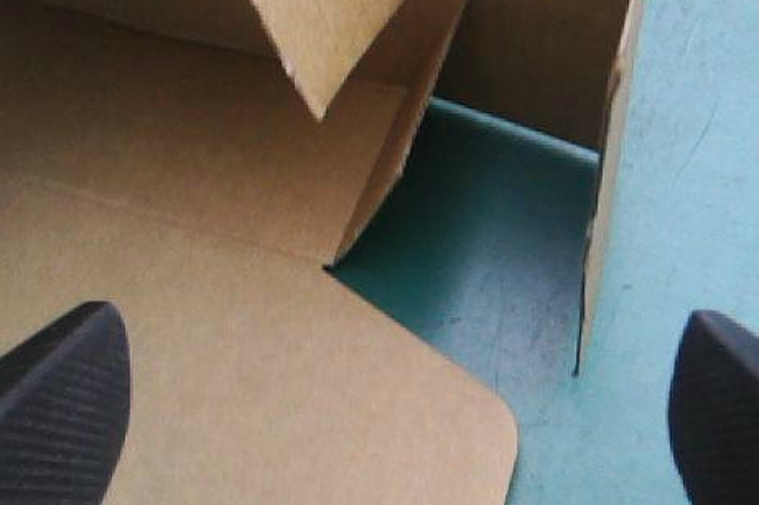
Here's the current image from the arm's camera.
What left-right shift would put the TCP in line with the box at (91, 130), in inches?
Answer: 5.8 left
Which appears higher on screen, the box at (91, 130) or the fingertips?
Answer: the box at (91, 130)
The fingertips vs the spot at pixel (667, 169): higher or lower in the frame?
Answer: lower
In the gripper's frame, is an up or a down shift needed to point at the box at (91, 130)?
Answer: down
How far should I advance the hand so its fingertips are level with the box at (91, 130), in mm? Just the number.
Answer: 267
